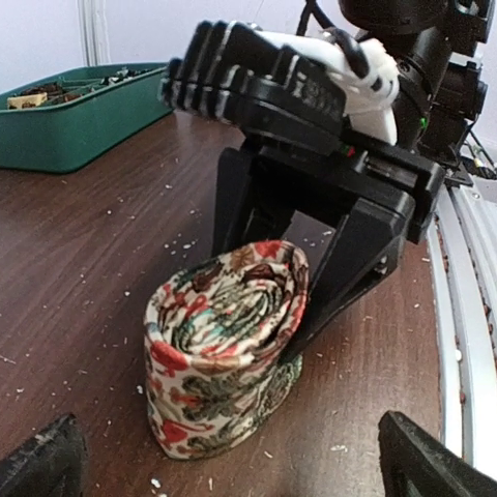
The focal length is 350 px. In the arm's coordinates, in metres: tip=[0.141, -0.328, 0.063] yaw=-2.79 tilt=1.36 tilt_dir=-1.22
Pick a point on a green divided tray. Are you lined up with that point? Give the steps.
Green divided tray: at (49, 139)
Where the gripper would land if lowered vertically: (231, 485)
Error right in the picture ≈ -0.200 m
Error up in the picture ≈ 0.296 m
Picture right, in the arm's axes = (cos(yaw), sin(yaw)) = (cos(-2.79), sin(-2.79)) = (-0.939, -0.344)
Picture up, in the arm's axes = (-sin(yaw), cos(yaw)) = (0.344, -0.939)
Move = error right × picture right + error up × picture up = -0.200 × (-0.939, -0.344) + 0.296 × (0.344, -0.939) = (0.290, -0.209) m
Target = tip + move = (0.141, -0.328) + (0.290, -0.209) = (0.431, -0.537) m
Length of the move = √(0.290² + (-0.209)²) = 0.357 m
Lined up (within 0.02 m)? 0.357 ≥ 0.02, so no
